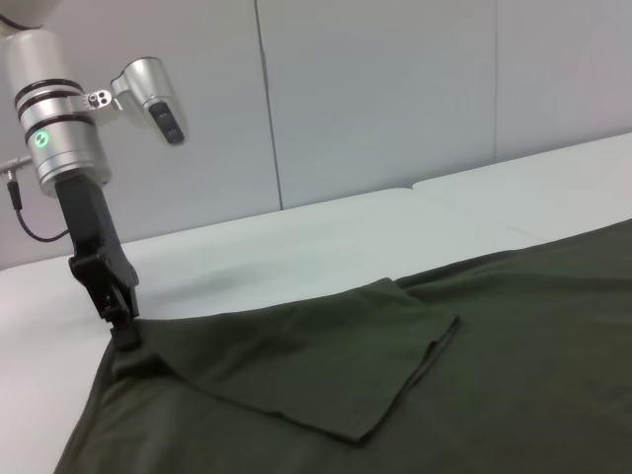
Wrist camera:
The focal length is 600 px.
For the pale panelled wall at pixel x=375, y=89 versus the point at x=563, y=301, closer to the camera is the point at x=563, y=301.
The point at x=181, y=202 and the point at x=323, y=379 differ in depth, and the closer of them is the point at x=323, y=379.
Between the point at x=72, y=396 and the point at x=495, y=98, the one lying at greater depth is the point at x=495, y=98.
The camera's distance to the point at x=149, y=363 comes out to 0.499 meters.
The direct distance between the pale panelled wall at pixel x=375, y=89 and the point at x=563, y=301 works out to 0.517 meters.
